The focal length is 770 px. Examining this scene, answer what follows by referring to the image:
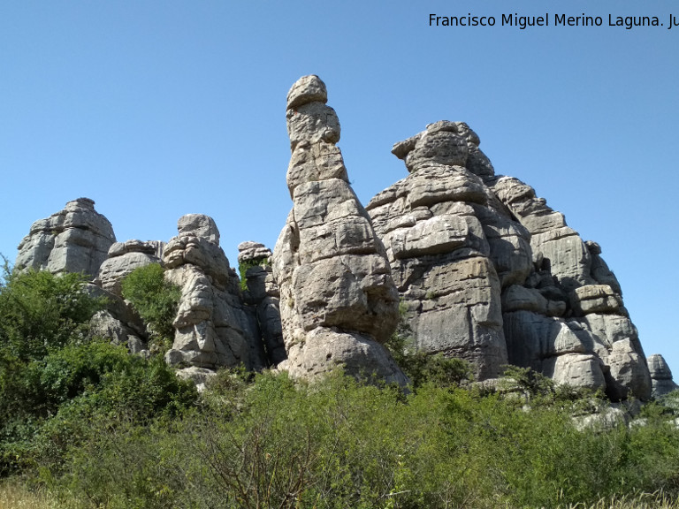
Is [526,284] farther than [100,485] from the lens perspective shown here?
Yes

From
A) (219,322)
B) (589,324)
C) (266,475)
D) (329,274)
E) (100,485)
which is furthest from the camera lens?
(589,324)

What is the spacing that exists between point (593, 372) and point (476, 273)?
16.3 feet

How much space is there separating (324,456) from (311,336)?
932 cm

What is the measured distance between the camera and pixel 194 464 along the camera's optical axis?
29.6ft

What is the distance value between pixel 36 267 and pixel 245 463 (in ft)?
92.6

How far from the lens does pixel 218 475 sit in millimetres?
8761

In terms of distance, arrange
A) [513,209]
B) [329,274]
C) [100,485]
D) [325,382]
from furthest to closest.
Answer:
[513,209] → [329,274] → [325,382] → [100,485]

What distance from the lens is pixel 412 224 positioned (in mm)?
29167

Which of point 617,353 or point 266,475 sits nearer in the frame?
point 266,475

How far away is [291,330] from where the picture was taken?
19.8m

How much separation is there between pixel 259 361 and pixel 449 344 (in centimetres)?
638

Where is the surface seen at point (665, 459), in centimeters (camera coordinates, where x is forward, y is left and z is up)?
(1274, -539, -338)

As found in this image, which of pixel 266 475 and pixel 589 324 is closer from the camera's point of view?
pixel 266 475

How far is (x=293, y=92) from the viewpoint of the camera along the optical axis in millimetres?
22645

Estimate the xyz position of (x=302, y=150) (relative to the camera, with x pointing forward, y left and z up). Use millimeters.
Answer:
(21835, 1044, 2957)

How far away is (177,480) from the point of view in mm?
9599

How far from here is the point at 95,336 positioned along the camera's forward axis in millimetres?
20114

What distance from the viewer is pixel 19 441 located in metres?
14.9

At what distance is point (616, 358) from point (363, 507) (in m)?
20.4

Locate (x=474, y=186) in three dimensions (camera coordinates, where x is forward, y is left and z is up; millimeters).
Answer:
(30050, -5271, 2679)

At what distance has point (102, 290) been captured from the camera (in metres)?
26.0

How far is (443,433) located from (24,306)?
11586 millimetres
